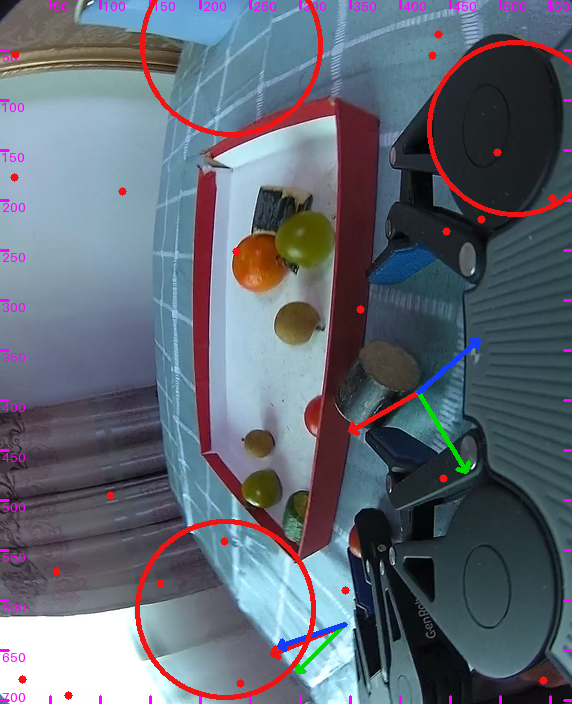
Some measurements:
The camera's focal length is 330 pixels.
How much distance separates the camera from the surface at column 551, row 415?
3.7cm
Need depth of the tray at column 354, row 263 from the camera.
16.6cm
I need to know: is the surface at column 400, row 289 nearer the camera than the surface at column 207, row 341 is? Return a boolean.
true
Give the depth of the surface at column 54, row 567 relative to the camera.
63.0cm
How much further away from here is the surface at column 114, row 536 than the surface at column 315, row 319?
55.4cm
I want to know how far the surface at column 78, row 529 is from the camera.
71.1cm
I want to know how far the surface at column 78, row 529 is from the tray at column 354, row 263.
102.9cm
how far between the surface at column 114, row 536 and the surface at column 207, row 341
84.2cm
